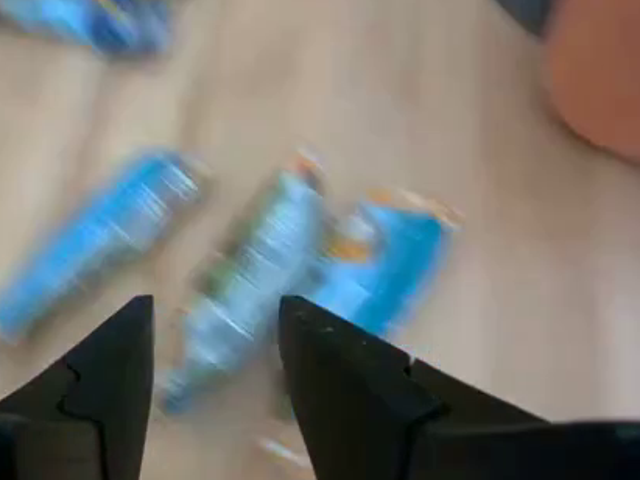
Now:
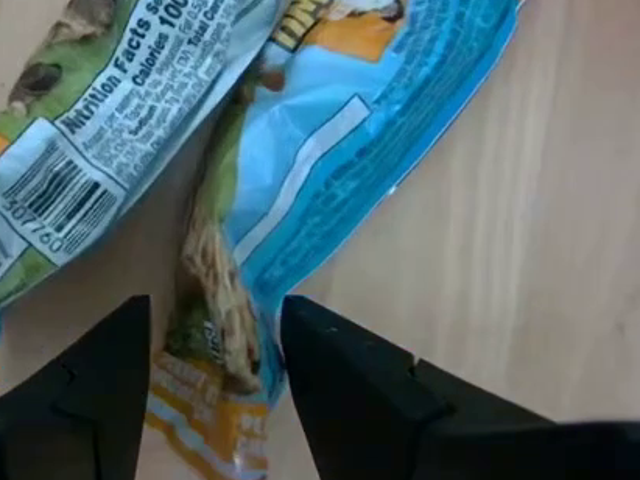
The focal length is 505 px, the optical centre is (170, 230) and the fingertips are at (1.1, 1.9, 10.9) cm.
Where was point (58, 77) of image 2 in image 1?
[213, 280]
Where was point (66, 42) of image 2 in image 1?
[213, 262]
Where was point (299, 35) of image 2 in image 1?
[327, 255]
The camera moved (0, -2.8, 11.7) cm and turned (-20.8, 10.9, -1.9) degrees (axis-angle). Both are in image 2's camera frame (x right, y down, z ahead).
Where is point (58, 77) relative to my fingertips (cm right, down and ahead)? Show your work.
In image 1: (213, 280)
Lens distortion: small
Corrected for the turn = (213, 280) rotated by (20.8, -10.9, 1.9) degrees = (117, 92)
Shift in x = 117 - 58 = 59 px
Pixels from centre = 117 - 170 = -53 px
Depth = (focal length · move right - pixels from centre · move ahead) / shift = (505 · 0 - (-53) · 11.7) / 59 = (0 - (-620.1)) / 59 = 620.1 / 59 = 10.5 cm
Right of the camera = (x - centre x) · depth / focal length = (58 - 170) · 10.5 / 505 = -2.3 cm
Down from the camera = (y - centre y) · depth / focal length = (77 - 230) · 10.5 / 505 = -3.2 cm
From the fingertips = (right, down, depth) - fingertips = (-2.3, -3.2, 10.5) - (1.1, 1.9, 10.9) = (-3.4, -5.1, -0.4) cm
Between the fingers? no
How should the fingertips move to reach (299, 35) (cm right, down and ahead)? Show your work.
In image 1: (327, 255)
Lens distortion: small
Corrected for the turn = (327, 255) rotated by (20.8, -10.9, 1.9) degrees = (232, 72)
Shift in x = 232 - 299 = -67 px
Pixels from centre = 232 - 170 = 62 px
Depth = (focal length · move right - pixels from centre · move ahead) / shift = (505 · 0 - 62 · 11.7) / (-67) = (0 - 725.4) / (-67) = -725.4 / (-67) = 10.8 cm
Right of the camera = (x - centre x) · depth / focal length = (299 - 170) · 10.8 / 505 = 2.8 cm
Down from the camera = (y - centre y) · depth / focal length = (35 - 230) · 10.8 / 505 = -4.2 cm
From the fingertips = (right, down, depth) - fingertips = (2.8, -4.2, 10.8) - (1.1, 1.9, 10.9) = (1.7, -6.1, -0.1) cm
Between the fingers? no
